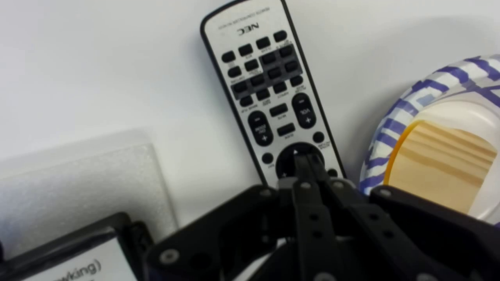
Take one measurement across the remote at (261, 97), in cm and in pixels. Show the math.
Actual span ≈ 4.9 cm
Opposite edges: (233, 108), (311, 80)
Apparent span = √((311 - 233)² + (108 - 80)²) = 83 px
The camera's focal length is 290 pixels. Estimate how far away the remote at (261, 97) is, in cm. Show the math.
Depth = focal length × actual span / apparent span = 290 × 4.9 / 83 = 17.1 cm
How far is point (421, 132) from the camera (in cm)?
19.8
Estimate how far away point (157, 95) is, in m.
0.180
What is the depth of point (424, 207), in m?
0.109
